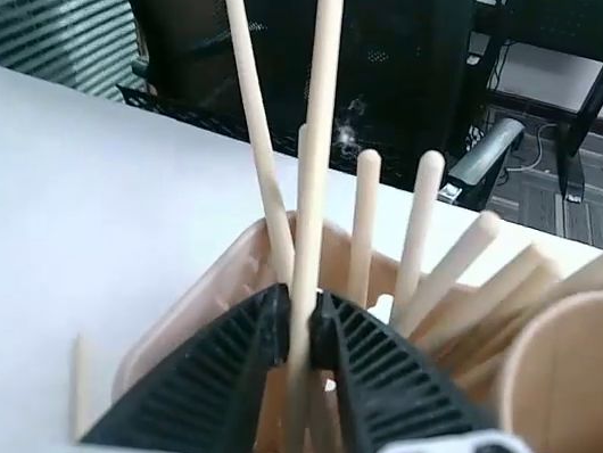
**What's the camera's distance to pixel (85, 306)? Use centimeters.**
about 31 cm

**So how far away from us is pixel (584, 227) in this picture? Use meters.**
about 1.43 m

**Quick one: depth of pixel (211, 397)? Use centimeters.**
about 9 cm

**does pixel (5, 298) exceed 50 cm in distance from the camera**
no

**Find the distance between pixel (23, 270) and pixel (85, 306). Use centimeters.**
about 5 cm

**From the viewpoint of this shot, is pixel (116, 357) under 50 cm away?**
yes

